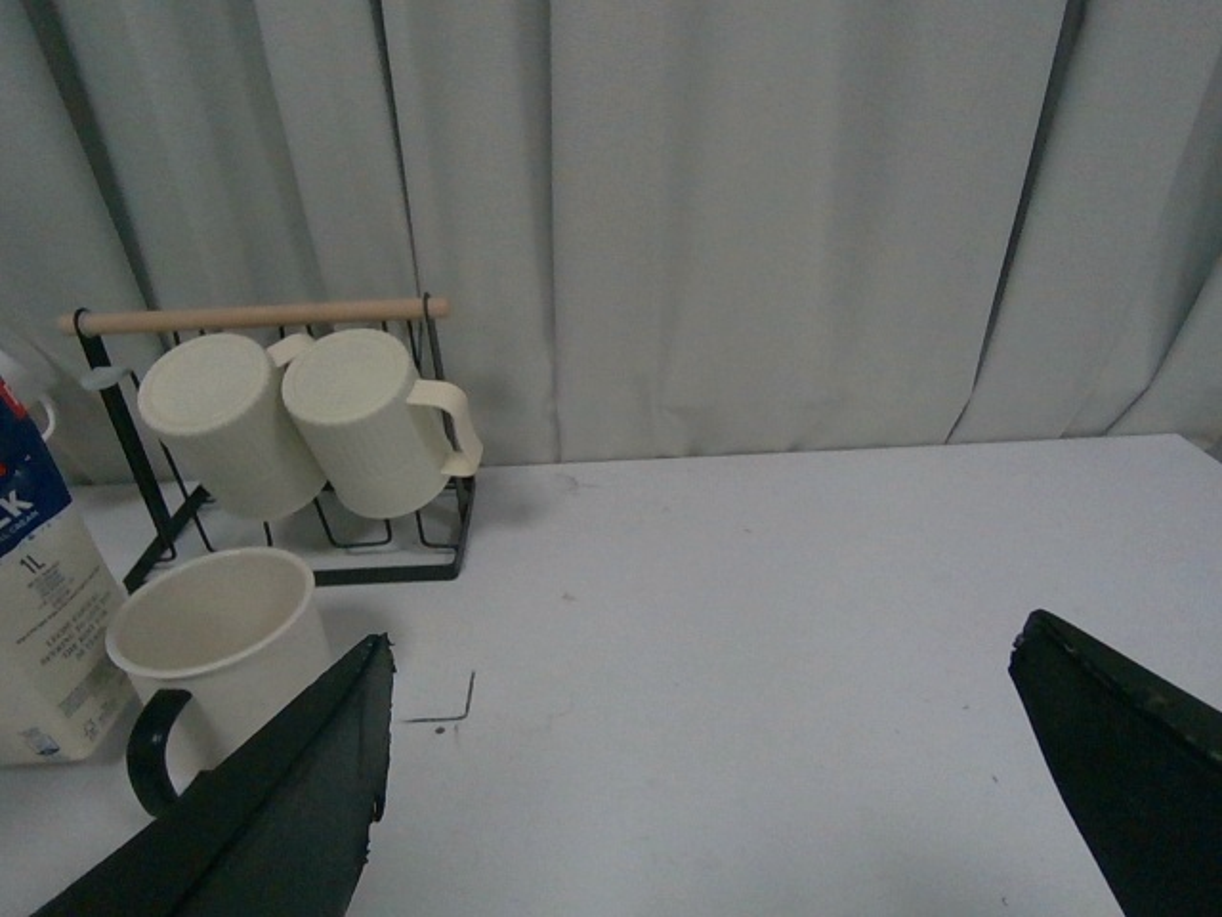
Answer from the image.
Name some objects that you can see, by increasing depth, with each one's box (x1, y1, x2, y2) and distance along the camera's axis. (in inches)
1. milk carton: [0, 380, 134, 764]; 13.8 in
2. white mug: [105, 548, 332, 779]; 16.6 in
3. white mug: [137, 332, 327, 520]; 16.6 in
4. white mug: [283, 329, 483, 520]; 17.3 in
5. black metal dish rack: [61, 294, 475, 592]; 22.2 in

